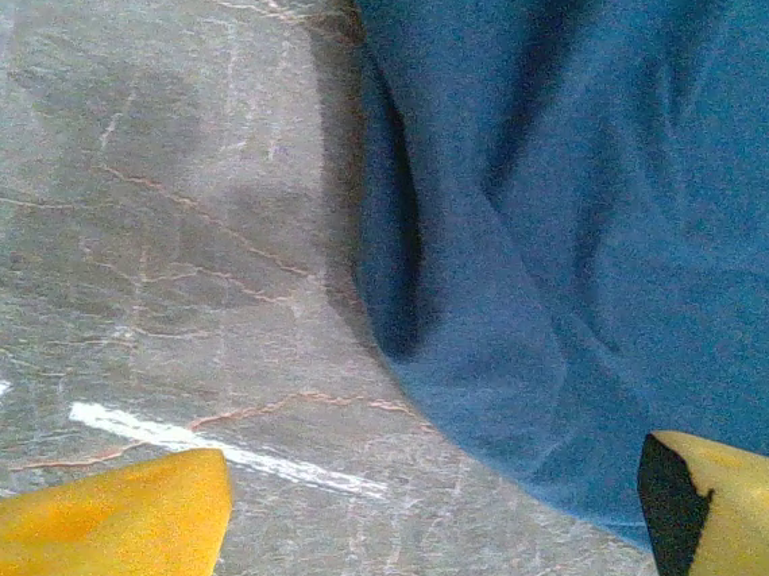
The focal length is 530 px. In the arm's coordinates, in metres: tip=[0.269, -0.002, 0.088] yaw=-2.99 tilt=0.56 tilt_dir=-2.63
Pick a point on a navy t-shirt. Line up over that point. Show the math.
Navy t-shirt: pixel (607, 208)
Spot straight below the gripper: (302, 321)
Error right in the image ≈ 0.119 m
Error up in the image ≈ 0.024 m
Image right, in the arm's axes = (cos(yaw), sin(yaw)) = (cos(-2.99), sin(-2.99)) = (-0.989, -0.151)
Image up, in the arm's axes = (-sin(yaw), cos(yaw)) = (0.151, -0.989)
Move = error right × image right + error up × image up = 0.119 × (-0.989, -0.151) + 0.024 × (0.151, -0.989) = (-0.114, -0.042) m
Target = tip + move = (0.269, -0.002) + (-0.114, -0.042) = (0.155, -0.044) m
Distance to move = √((-0.114)² + (-0.042)²) = 0.121 m
Lined up to begin with (within 0.02 m)? 0.121 ≥ 0.02, so no
